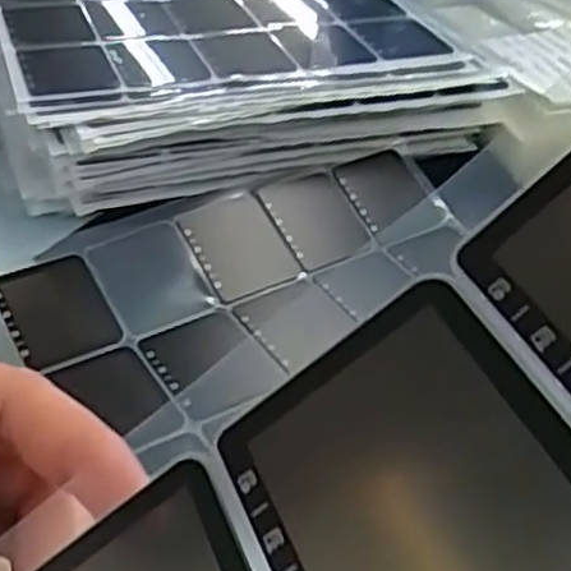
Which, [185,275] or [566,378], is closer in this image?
[566,378]

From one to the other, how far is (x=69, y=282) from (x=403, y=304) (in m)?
0.316

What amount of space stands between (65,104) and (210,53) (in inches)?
4.72

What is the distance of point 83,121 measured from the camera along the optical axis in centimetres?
43.3

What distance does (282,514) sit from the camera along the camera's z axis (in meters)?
0.145

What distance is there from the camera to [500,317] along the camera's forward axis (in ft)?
0.461

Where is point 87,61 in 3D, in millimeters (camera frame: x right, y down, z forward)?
(-113, -128, 478)

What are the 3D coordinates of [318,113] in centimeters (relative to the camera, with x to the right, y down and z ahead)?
(1.9, -9.9, 49.1)

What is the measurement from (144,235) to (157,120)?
6.1 centimetres

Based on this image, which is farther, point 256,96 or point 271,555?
point 256,96

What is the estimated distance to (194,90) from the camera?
45.1 centimetres

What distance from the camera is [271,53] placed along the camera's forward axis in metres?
0.536

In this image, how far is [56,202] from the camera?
18.32 inches

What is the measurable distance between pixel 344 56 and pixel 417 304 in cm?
40.4

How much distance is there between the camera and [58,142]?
43.1 centimetres

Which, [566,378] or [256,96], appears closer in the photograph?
[566,378]

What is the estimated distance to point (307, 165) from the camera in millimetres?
513

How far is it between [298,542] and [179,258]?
1.035 ft

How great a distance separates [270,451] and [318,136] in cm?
37.0

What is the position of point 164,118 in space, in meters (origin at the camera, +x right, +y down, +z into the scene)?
(-0.064, -0.088, 0.448)

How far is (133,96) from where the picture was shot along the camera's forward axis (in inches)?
17.59
